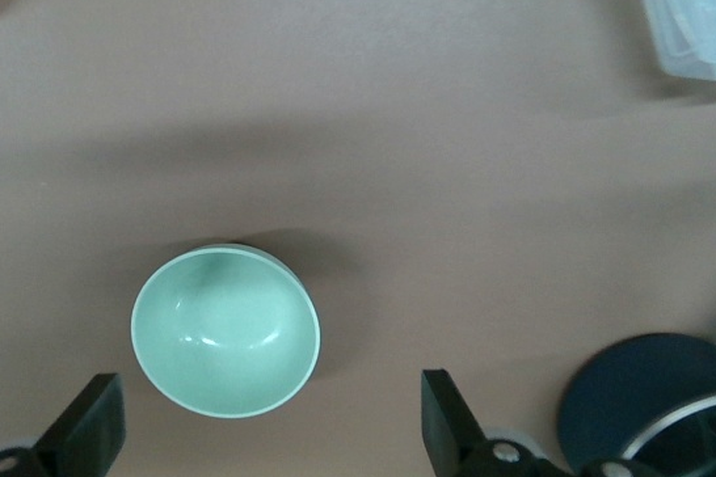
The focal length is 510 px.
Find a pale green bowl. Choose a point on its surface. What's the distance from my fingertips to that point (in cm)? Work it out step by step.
Where the fingertips would meet: at (274, 378), depth ≈ 16.4 cm
Pale green bowl: at (223, 316), depth ≈ 40.5 cm
Ahead = object depth − fingertip depth = 40.5 − 16.4 = 24.1 cm
Right of the fingertips ≈ -5.6 cm
Down from the fingertips ≈ 3.9 cm
Total distance = √(ahead² + right² + down²) = √(24.1² + (-5.6)² + 3.9²) = 25.0 cm
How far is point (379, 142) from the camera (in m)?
0.373
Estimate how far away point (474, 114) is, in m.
0.365
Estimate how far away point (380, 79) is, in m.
0.362
